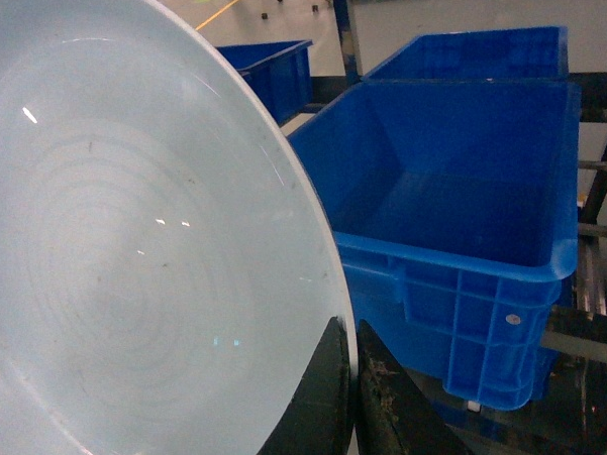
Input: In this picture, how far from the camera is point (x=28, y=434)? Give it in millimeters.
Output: 153 mm.
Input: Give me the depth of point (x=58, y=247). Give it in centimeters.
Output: 13.8 cm.
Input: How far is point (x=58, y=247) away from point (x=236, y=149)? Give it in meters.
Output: 0.083 m.
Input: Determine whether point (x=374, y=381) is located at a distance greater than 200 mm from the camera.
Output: No.
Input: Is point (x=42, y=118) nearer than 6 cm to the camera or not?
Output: No.
